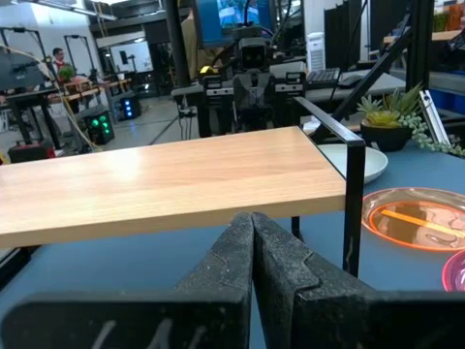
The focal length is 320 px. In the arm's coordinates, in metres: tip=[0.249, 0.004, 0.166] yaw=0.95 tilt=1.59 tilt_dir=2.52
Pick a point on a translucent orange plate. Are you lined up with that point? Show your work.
Translucent orange plate: pixel (432, 219)
Going straight down, the gripper lands at: (263, 312)
Gap right in the picture ≈ 0.232 m
Gap up in the picture ≈ 0.260 m
Picture right, in the arm's axes = (cos(yaw), sin(yaw)) = (cos(0.95), sin(0.95)) = (0.582, 0.813)
Picture up, in the arm's axes = (-sin(yaw), cos(yaw)) = (-0.813, 0.582)
Move = gap right * picture right + gap up * picture up = 0.232 * (0.582, 0.813) + 0.260 * (-0.813, 0.582) = (-0.076, 0.340) m
Target = tip + move = (0.249, 0.004) + (-0.076, 0.340) = (0.173, 0.344) m
Length of the move = sqrt((-0.076)^2 + 0.340^2) = 0.348 m
Lined up (within 0.02 m)? 0.348 >= 0.02, so no
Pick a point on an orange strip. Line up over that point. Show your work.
Orange strip: pixel (400, 216)
Going straight down, the gripper lands at: (263, 312)
Gap right in the picture ≈ 0.200 m
Gap up in the picture ≈ 0.277 m
Picture right, in the arm's axes = (cos(yaw), sin(yaw)) = (cos(0.95), sin(0.95)) = (0.582, 0.813)
Picture up, in the arm's axes = (-sin(yaw), cos(yaw)) = (-0.813, 0.582)
Move = gap right * picture right + gap up * picture up = 0.200 * (0.582, 0.813) + 0.277 * (-0.813, 0.582) = (-0.109, 0.324) m
Target = tip + move = (0.249, 0.004) + (-0.109, 0.324) = (0.140, 0.328) m
Length of the move = sqrt((-0.109)^2 + 0.324^2) = 0.342 m
Already lined up (within 0.02 m)? 0.342 >= 0.02, so no
